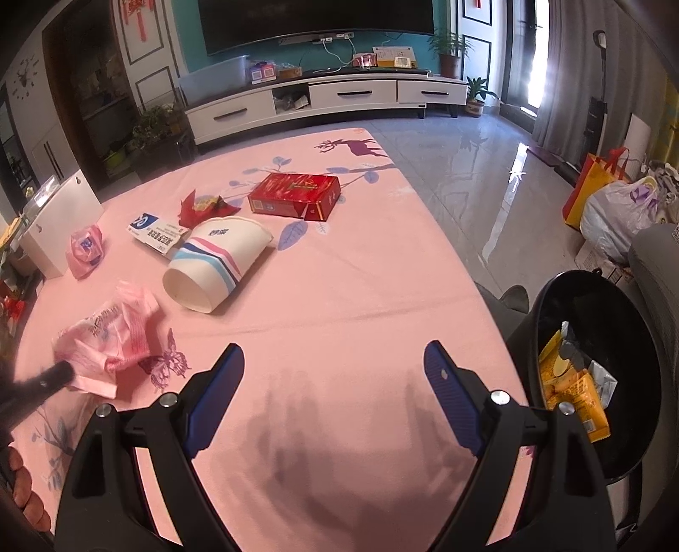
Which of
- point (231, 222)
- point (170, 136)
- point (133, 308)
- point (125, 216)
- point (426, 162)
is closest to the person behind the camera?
point (133, 308)

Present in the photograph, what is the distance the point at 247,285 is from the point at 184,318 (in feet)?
0.223

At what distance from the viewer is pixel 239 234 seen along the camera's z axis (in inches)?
8.59

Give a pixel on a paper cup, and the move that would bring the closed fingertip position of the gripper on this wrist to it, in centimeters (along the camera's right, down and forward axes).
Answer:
[217,265], offset (-9.5, -4.5, 6.1)

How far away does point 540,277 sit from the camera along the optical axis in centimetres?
70.0

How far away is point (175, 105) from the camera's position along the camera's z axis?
1.375 meters

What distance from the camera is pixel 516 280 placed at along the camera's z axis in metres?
0.703

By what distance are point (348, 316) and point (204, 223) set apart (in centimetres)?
17.1

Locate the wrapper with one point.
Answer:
[115,335]

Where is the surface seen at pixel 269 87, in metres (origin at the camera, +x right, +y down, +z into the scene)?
(-0.443, -1.230, 1.344)

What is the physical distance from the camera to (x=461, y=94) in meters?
1.550

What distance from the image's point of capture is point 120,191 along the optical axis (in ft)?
5.153

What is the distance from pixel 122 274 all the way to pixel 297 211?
0.804ft

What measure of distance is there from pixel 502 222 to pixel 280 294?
0.998 meters

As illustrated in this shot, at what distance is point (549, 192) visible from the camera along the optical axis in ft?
3.358

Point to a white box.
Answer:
(60, 221)

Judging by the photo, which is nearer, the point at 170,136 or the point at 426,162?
the point at 426,162

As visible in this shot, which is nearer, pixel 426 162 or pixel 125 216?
pixel 125 216

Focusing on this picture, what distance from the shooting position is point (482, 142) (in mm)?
1403

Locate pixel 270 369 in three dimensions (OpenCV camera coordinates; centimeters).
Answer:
(-4.8, 6.7, 17.5)

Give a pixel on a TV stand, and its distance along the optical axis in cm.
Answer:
[323, 97], 147.7 cm

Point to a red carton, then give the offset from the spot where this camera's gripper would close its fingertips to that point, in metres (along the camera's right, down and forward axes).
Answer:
(297,195), offset (-0.043, -0.122, 0.140)

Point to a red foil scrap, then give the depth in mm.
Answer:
(204, 208), 259 mm
